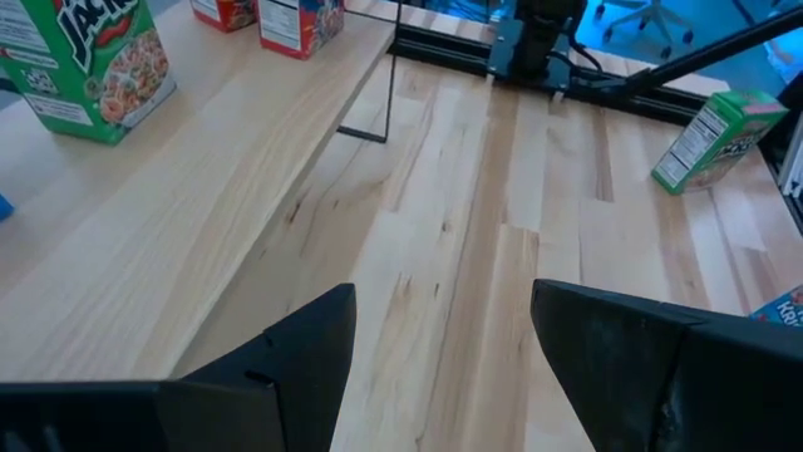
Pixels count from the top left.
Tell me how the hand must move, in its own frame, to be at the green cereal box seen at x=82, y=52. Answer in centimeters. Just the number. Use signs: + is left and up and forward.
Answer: [18.4, 7.1, 13.7]
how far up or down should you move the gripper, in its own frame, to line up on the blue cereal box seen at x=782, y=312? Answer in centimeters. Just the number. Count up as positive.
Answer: -11.5
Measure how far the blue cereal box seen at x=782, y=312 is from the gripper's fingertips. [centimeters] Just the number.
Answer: 36.2
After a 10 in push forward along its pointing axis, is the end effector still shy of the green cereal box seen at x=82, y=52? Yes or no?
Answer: no
